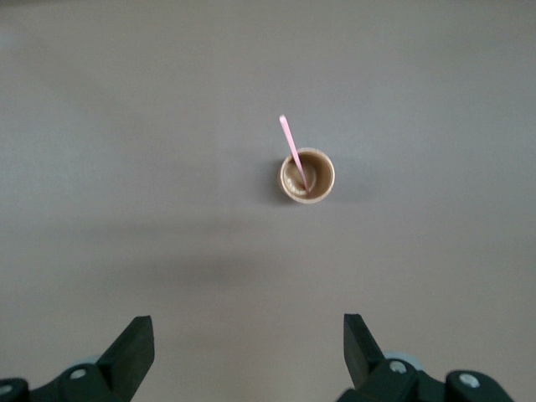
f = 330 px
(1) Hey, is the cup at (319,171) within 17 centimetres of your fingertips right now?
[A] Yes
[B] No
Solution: B
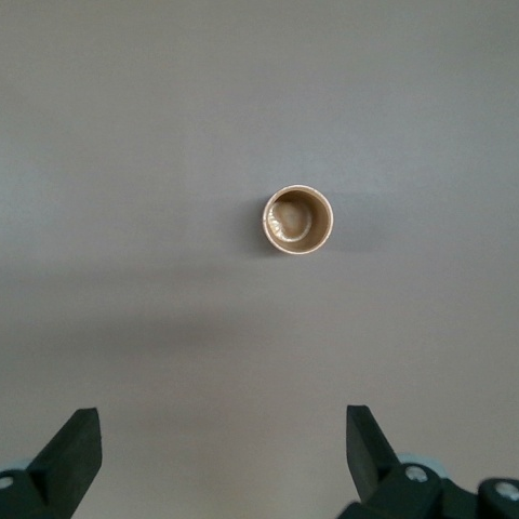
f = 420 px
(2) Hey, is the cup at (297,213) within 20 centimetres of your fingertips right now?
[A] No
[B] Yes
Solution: A
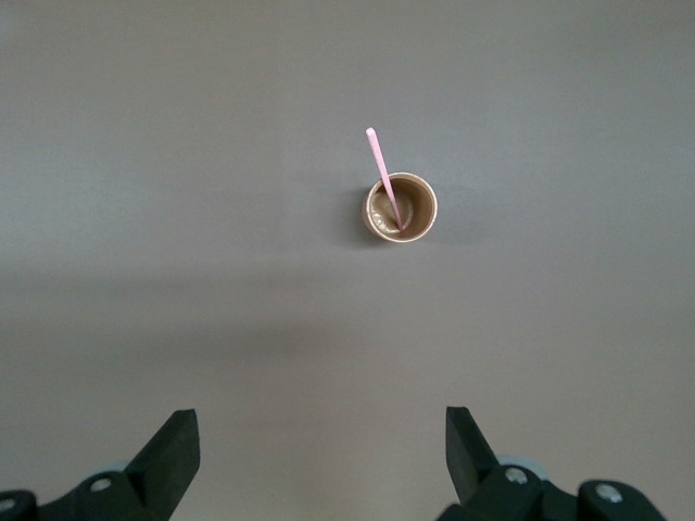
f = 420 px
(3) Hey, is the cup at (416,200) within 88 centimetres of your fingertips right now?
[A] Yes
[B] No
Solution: A
